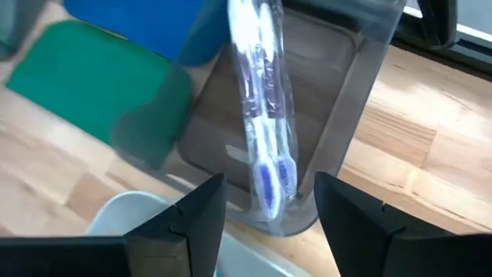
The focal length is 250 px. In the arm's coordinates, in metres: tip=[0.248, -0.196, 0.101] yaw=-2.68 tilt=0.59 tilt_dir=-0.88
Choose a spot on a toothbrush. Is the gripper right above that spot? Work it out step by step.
Toothbrush: pixel (274, 92)
Going straight down, the gripper lands at: (278, 183)
Gap right in the picture ~ -0.004 m
Gap up in the picture ~ 0.067 m
Picture right, in the arm's axes = (cos(yaw), sin(yaw)) = (cos(-2.68), sin(-2.68)) = (-0.895, -0.445)
Picture up, in the arm's axes = (-sin(yaw), cos(yaw)) = (0.445, -0.895)
Move = gap right * picture right + gap up * picture up = -0.004 * (-0.895, -0.445) + 0.067 * (0.445, -0.895) = (0.033, -0.058) m
Target = tip + move = (0.248, -0.196) + (0.033, -0.058) = (0.281, -0.254) m
Distance to move = sqrt(0.033**2 + (-0.058)**2) = 0.067 m
Lined up (within 0.02 m)? 0.067 >= 0.02, so no
